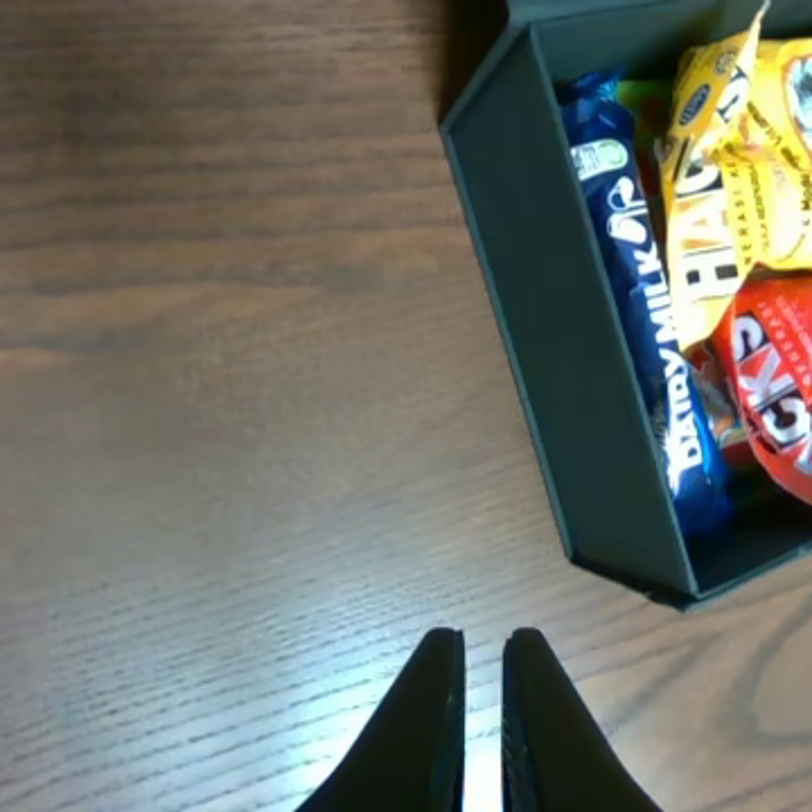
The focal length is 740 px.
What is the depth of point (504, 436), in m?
0.289
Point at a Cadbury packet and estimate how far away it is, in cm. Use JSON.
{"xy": [596, 116], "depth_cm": 25.0}
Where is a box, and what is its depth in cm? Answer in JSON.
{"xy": [567, 37], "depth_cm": 22.2}
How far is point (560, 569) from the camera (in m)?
0.296
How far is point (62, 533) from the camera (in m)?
0.238
